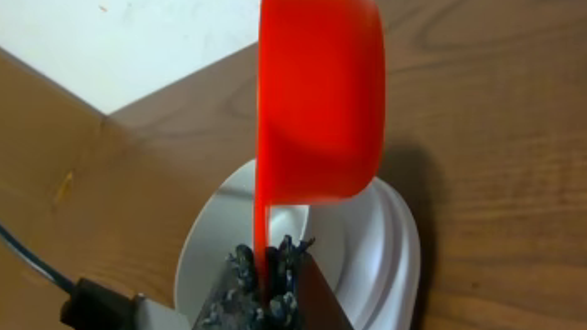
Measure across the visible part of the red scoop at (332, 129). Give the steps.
Physical size: about 2.3 cm
Endpoints: (257, 128), (383, 131)
Size in the image = sqrt((383 - 257)^2 + (131 - 128)^2) = 126 px
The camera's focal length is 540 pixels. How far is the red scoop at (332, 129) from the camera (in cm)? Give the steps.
Distance from the camera = focal length * physical size / size in the image = 540 * 2.3 / 126 = 9.9 cm
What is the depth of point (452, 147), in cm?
35.3
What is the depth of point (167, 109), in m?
0.846
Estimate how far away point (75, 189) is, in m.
0.978
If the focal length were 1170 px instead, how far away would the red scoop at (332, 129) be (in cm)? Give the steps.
Distance from the camera = focal length * physical size / size in the image = 1170 * 2.3 / 126 = 21.4 cm
